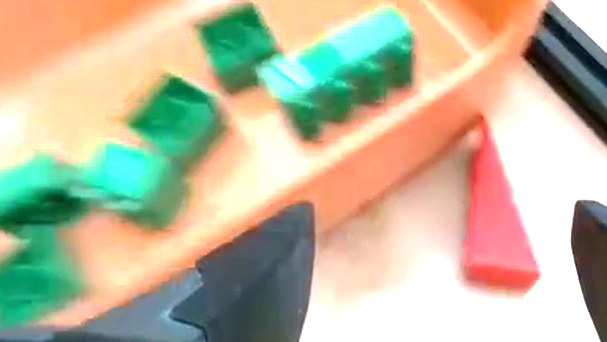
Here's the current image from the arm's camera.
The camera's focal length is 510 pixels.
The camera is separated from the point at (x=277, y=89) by 205 mm.
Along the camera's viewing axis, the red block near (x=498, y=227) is 161 mm out.
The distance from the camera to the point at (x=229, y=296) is 70 mm.
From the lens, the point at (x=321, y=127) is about 221 mm away.
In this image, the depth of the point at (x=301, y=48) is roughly 239 mm.
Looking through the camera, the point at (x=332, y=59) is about 204 mm away.
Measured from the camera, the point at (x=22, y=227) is 225 mm away.
